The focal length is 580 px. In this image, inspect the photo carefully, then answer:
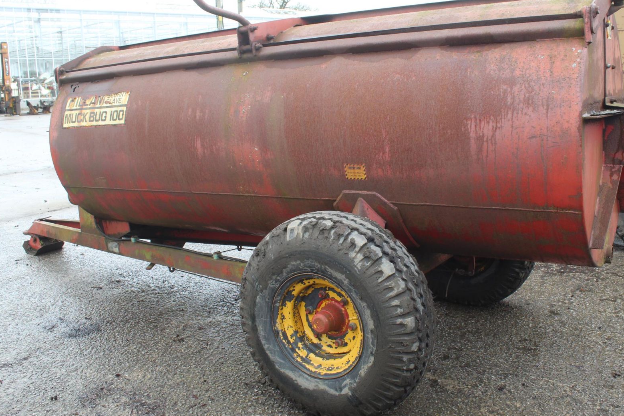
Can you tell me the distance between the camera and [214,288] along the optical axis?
4389 millimetres

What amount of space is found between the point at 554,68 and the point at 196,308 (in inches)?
109

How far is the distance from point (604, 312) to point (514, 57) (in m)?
2.11

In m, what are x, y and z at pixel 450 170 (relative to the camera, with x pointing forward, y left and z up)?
(2.44, -0.59, 0.16)

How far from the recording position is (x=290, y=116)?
2782 mm

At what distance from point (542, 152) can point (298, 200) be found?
119cm

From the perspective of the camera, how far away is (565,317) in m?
3.56

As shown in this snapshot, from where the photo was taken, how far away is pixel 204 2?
103 inches

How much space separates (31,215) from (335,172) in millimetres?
5463

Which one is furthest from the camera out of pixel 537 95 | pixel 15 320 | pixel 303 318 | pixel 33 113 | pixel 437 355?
pixel 33 113

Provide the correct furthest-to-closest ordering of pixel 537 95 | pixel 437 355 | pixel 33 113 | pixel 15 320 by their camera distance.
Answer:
pixel 33 113, pixel 15 320, pixel 437 355, pixel 537 95

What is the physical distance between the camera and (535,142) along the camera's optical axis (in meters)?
2.23

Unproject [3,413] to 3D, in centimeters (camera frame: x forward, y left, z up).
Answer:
(279, 144, -96)

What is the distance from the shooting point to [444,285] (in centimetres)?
373

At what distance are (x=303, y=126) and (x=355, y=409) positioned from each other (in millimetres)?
1282

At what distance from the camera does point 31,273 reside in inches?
192

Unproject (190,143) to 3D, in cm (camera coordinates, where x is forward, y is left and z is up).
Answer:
(314, 65, 34)

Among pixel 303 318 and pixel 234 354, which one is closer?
pixel 303 318

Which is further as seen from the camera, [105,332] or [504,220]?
[105,332]

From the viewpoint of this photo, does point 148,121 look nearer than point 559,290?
Yes

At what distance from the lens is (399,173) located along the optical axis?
2.55 m

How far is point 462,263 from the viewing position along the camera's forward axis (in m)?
3.51

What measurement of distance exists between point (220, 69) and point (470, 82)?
137 centimetres
